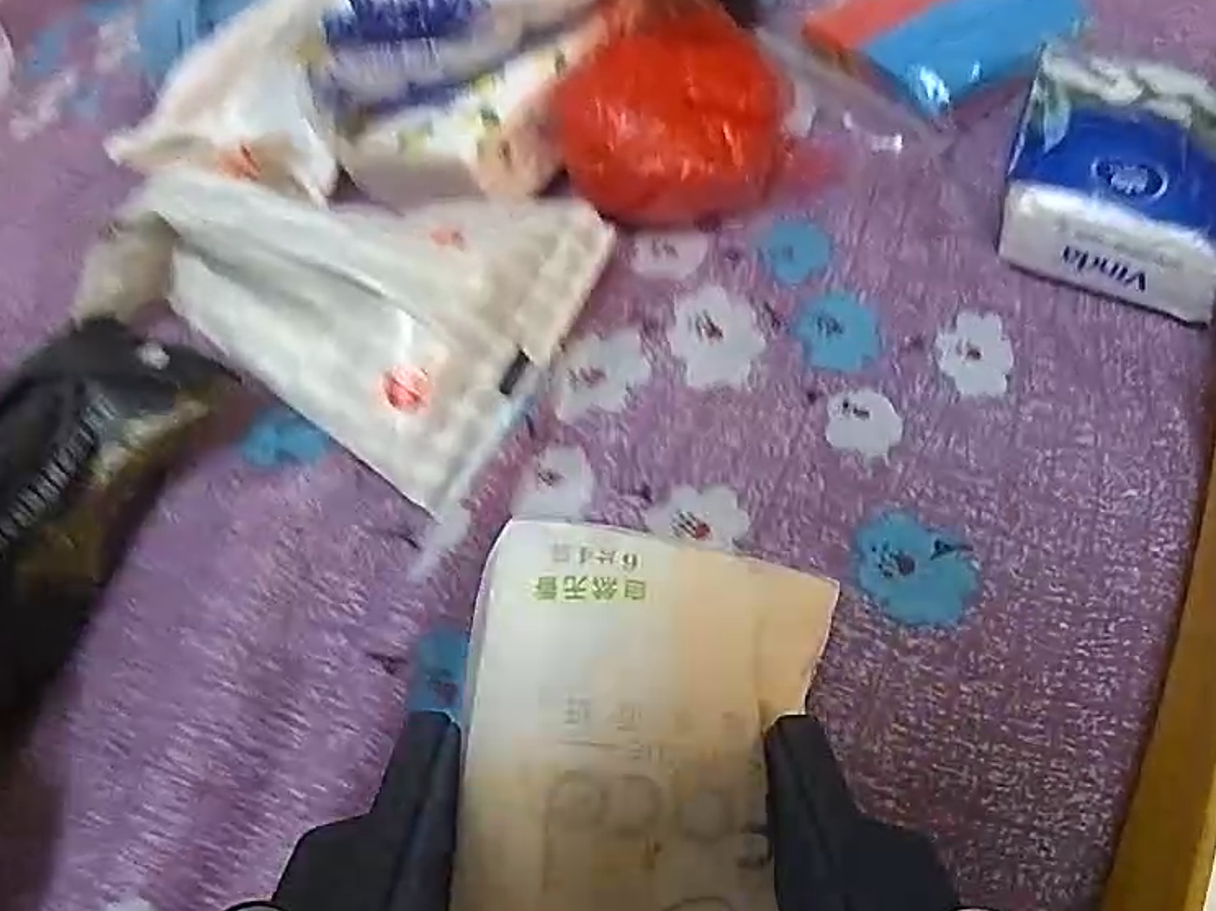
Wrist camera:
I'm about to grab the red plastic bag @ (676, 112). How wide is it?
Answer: Something like 2.0 in.
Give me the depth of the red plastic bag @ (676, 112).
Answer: Maybe 8.5 in.
